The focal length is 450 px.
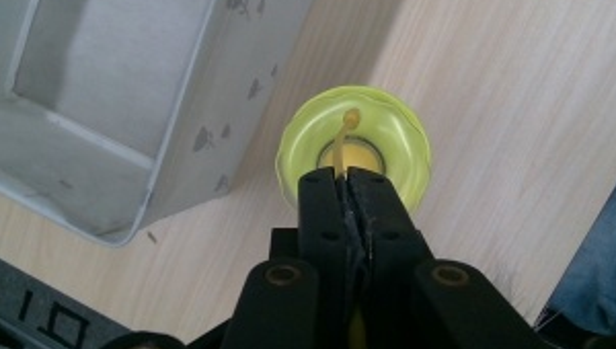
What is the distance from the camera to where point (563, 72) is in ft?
1.287

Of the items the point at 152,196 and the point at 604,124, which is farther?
the point at 604,124

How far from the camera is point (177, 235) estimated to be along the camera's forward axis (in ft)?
1.539

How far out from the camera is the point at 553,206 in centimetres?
40.7

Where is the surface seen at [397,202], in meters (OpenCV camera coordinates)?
(0.022, 0.007, 0.109)

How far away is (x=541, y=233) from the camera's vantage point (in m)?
0.412

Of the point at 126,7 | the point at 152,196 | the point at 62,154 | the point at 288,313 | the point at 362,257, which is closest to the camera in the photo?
the point at 288,313

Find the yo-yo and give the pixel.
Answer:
[356, 157]

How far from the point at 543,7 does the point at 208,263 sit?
0.398 m

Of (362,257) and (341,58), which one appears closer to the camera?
(362,257)

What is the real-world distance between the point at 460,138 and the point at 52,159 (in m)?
0.355

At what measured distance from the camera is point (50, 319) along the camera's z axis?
1233mm

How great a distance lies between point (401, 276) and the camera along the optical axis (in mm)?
85

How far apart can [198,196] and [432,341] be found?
1.036ft

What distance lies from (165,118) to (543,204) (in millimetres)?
373

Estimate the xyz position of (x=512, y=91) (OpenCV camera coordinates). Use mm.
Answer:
(182, -74, 401)

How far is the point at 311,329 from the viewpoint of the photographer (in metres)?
0.061

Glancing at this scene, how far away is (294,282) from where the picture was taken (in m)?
0.073
